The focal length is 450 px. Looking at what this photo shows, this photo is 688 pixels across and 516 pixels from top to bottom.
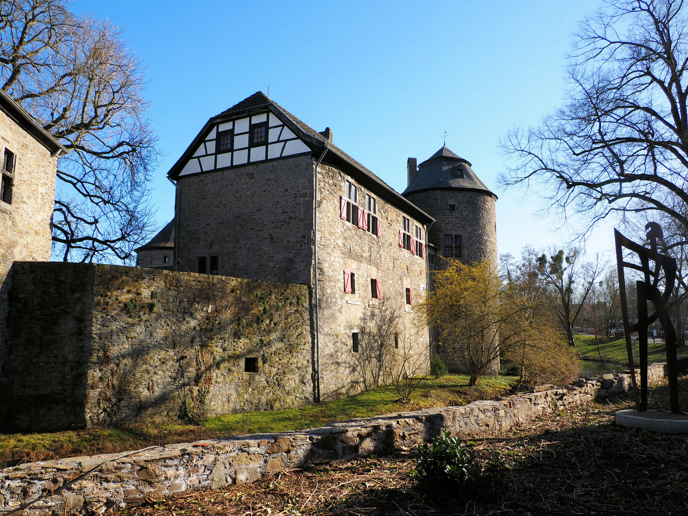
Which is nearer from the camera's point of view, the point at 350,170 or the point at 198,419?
the point at 198,419

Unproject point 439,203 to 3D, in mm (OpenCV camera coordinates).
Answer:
(5207, -2995, 24501)

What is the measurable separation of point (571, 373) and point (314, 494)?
1754 centimetres

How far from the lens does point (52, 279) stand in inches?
365

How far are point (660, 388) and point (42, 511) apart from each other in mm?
13297

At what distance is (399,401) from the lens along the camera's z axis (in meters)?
13.4

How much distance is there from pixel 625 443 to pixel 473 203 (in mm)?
20309

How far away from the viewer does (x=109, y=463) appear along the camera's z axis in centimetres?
387

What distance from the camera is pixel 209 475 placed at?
14.2ft

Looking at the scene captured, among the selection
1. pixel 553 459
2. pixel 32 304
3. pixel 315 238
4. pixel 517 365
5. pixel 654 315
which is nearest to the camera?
pixel 553 459

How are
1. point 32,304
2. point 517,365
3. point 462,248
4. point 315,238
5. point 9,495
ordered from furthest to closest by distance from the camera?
point 462,248
point 517,365
point 315,238
point 32,304
point 9,495

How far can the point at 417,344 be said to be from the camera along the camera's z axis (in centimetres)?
2014

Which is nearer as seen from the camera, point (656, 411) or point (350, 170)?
point (656, 411)

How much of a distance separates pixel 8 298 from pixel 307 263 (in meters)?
7.24

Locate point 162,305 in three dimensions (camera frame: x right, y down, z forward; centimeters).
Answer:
(-412, 108, 1011)

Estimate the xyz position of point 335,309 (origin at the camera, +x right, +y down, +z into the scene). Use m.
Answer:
(-0.28, 1.61, 14.03)

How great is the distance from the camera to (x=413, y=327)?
783 inches

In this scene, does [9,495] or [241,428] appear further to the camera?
[241,428]

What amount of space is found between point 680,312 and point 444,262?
2198cm

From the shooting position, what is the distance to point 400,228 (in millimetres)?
19797

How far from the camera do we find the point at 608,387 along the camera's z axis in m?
11.4

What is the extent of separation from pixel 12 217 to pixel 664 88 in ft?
62.9

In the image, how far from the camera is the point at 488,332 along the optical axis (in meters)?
16.8
